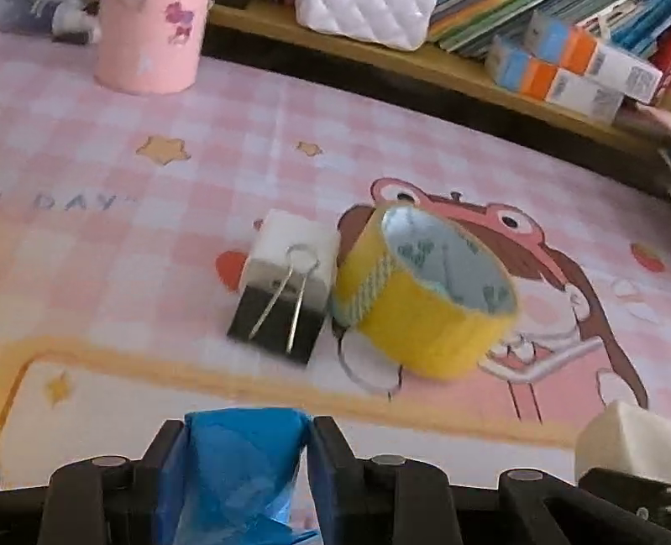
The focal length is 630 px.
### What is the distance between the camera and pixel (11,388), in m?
0.236m.

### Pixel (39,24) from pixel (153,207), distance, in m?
0.283m.

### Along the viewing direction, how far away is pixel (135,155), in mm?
392mm.

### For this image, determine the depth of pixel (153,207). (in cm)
35.7cm.

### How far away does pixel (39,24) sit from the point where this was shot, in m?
0.494m.

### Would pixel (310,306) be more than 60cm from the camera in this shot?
Nope.

